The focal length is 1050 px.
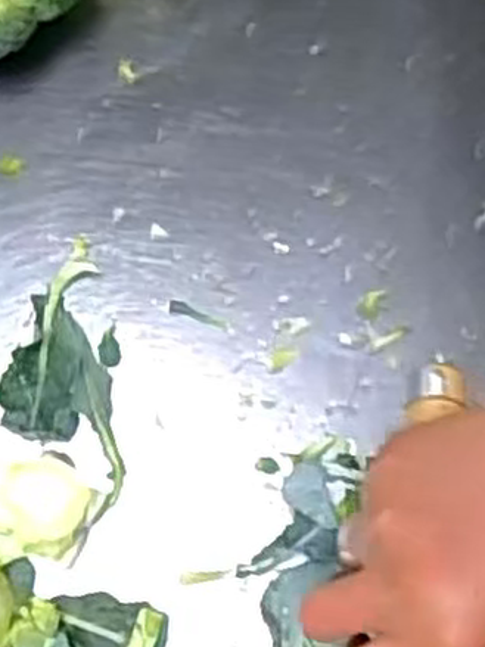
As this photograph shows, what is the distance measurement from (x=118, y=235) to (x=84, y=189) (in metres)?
0.033

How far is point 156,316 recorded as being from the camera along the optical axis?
1.773ft

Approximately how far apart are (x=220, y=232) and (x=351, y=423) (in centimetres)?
12.2

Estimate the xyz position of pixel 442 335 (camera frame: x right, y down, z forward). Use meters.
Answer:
(0.103, 0.006, 0.555)

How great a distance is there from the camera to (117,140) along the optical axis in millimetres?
569

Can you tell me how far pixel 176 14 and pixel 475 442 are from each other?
0.335 m

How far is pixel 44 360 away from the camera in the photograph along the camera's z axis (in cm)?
51.6

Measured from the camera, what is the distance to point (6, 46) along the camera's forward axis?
1.716 feet

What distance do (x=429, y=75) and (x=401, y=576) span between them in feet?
1.067

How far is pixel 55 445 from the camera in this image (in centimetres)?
51.5

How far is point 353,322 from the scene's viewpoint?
0.554 m

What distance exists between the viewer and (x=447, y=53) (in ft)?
1.972

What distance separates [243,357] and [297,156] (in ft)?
0.381

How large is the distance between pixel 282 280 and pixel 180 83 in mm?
129

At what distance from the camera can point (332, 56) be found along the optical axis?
591 millimetres

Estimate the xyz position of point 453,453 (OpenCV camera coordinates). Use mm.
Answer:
(73, 45, 376)

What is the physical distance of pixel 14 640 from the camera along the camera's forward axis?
0.475m

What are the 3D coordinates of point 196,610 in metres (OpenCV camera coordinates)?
(-0.023, 0.139, 0.509)
